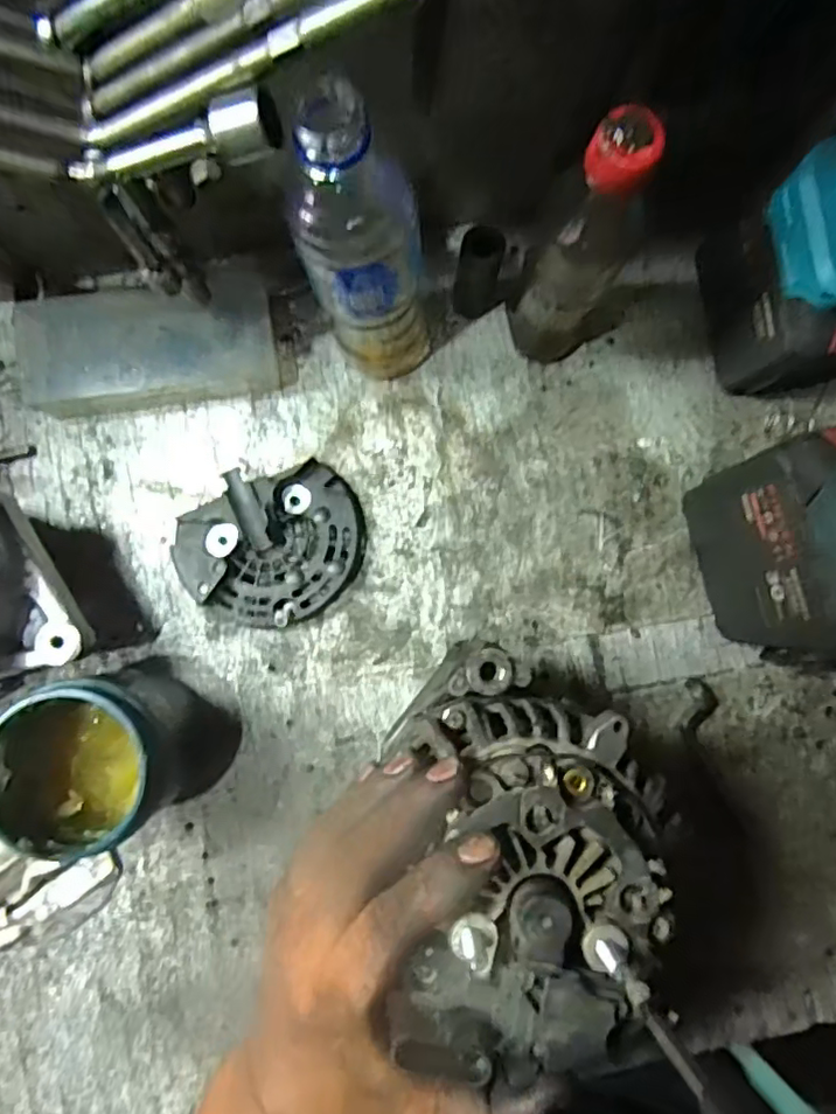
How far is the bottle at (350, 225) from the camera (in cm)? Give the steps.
Endpoints: (309, 85), (406, 373)
True size ≈ 16.4 cm
Size in the image = √((406 − 309)² + (373 − 85)²) = 304 px
Focal length ≈ 660 px
Distance from the camera = focal length × true size ÷ size in the image = 660 × 16.4 ÷ 304 = 35.6 cm
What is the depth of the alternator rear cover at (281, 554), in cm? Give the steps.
Endpoints: (171, 547), (366, 545)
True size ≈ 12.8 cm
Size in the image = √((366 − 171)² + (547 − 545)²) = 195 px
Distance from the camera = focal length × true size ÷ size in the image = 660 × 12.8 ÷ 195 = 43.3 cm
